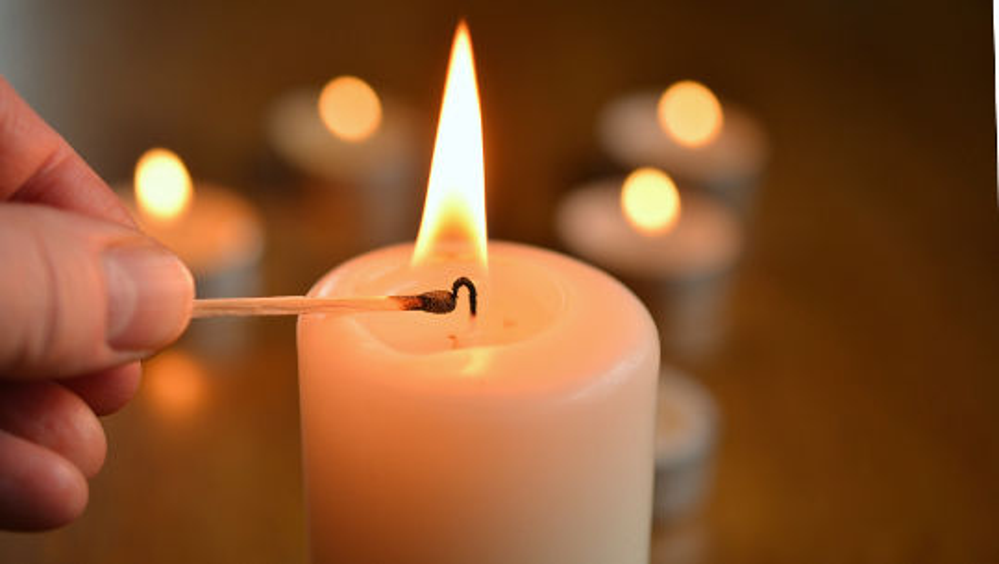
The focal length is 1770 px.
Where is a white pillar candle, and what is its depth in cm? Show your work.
Pixel: (480, 416)
Opposite edges: (302, 424), (653, 409)
Size in the image = √((653 − 302)² + (424 − 409)²) = 351 px
Real size ≈ 5.6 cm
Depth = focal length × real size ÷ size in the image = 1770 × 5.6 ÷ 351 = 28.2 cm
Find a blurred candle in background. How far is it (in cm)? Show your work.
Pixel: (202, 237)
Opposite edges: (154, 148), (246, 335)
Size in the image = √((246 − 154)² + (335 − 148)²) = 208 px
Real size ≈ 5.0 cm
Depth = focal length × real size ÷ size in the image = 1770 × 5.0 ÷ 208 = 42.5 cm
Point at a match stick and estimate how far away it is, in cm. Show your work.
Pixel: (335, 306)
Opposite edges: (191, 313), (476, 298)
Size in the image = √((476 − 191)² + (313 − 298)²) = 285 px
Real size ≈ 4.5 cm
Depth = focal length × real size ÷ size in the image = 1770 × 4.5 ÷ 285 = 27.9 cm
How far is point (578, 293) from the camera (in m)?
0.298
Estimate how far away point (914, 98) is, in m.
0.501
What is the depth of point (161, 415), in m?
0.389
